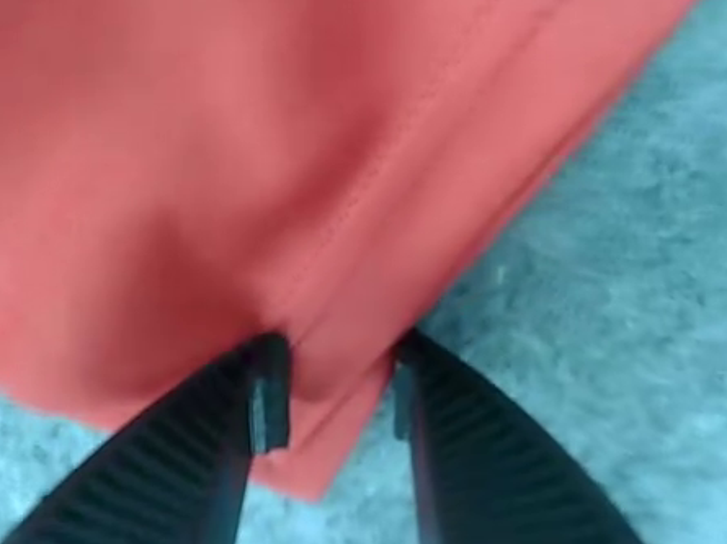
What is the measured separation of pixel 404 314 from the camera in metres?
0.12

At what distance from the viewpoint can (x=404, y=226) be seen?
11.0 cm

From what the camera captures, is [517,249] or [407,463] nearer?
[517,249]

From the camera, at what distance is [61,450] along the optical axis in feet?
0.43

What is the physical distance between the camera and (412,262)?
11.2 cm

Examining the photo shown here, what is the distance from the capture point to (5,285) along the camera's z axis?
111mm

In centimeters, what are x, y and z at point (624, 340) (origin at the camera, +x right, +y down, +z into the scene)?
(4.4, 1.1, 12.6)

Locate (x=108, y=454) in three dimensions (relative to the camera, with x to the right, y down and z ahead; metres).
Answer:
(-0.033, 0.024, 0.096)

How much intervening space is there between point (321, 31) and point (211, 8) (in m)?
0.01

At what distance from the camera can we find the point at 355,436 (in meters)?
0.13

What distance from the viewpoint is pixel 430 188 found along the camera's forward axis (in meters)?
0.11

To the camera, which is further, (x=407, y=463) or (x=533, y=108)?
(x=407, y=463)

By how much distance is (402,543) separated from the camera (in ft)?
0.48

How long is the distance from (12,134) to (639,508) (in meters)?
0.13

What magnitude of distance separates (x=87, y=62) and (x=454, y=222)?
0.06 m

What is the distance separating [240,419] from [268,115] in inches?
1.74

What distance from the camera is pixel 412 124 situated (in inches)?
4.10

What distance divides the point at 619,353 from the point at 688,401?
0.056 ft

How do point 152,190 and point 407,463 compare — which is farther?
point 407,463

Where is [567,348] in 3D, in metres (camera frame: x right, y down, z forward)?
(0.034, 0.013, 0.127)

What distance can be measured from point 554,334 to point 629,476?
0.119 feet
